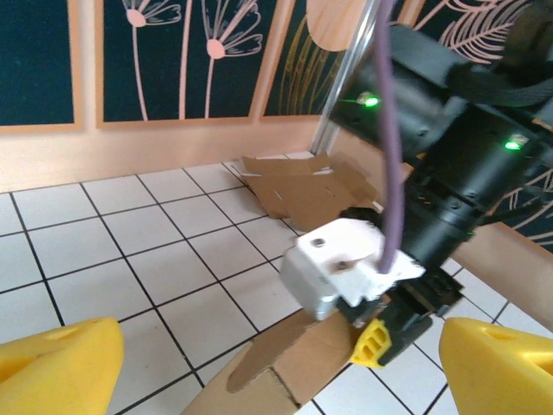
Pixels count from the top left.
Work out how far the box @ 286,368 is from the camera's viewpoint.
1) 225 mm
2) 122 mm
1) 225 mm
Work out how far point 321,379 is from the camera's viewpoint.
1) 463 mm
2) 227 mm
2) 227 mm
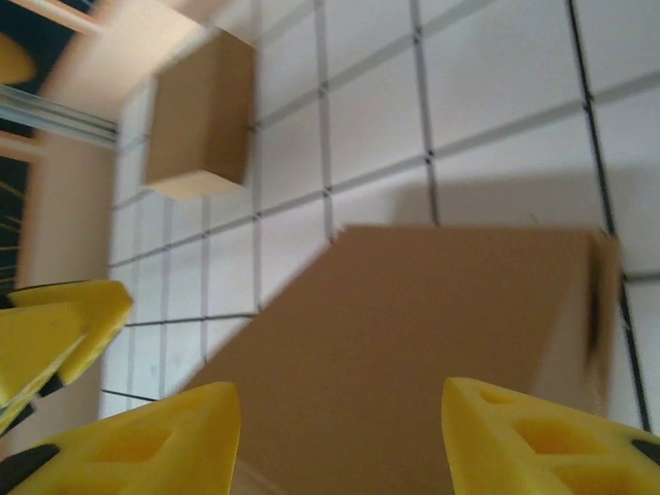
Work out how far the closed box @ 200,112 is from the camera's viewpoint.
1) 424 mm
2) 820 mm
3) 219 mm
1) 424 mm
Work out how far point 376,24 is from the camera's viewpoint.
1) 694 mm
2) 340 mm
2) 340 mm
